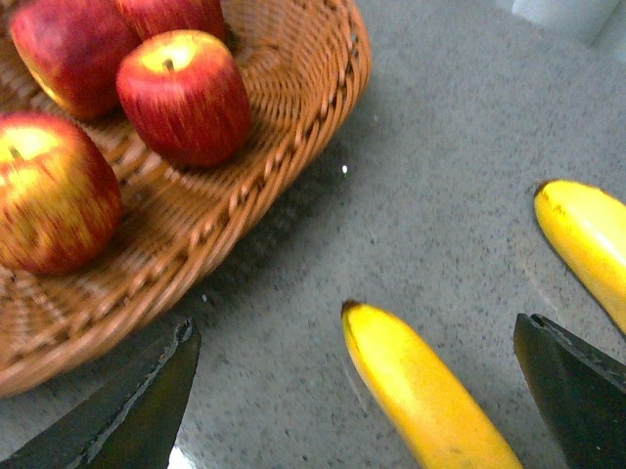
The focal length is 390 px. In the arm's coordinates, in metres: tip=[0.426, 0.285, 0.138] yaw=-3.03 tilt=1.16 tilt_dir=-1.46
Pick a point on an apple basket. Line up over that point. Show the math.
Apple basket: pixel (303, 54)
Spot straight below the gripper: (330, 415)
Offset right in the image ≈ -0.017 m
Offset up in the image ≈ 0.227 m
Image right, in the arm's axes = (cos(yaw), sin(yaw)) = (cos(-3.03), sin(-3.03)) = (-0.994, -0.111)
Image up, in the arm's axes = (-sin(yaw), cos(yaw)) = (0.111, -0.994)
Move = offset right × image right + offset up × image up = -0.017 × (-0.994, -0.111) + 0.227 × (0.111, -0.994) = (0.042, -0.224) m
Goal = tip + move = (0.426, 0.285) + (0.042, -0.224) = (0.468, 0.061) m
Distance to move = √(0.042² + (-0.224)²) = 0.228 m
Lined up before the move (within 0.02 m)? 0.228 ≥ 0.02, so no
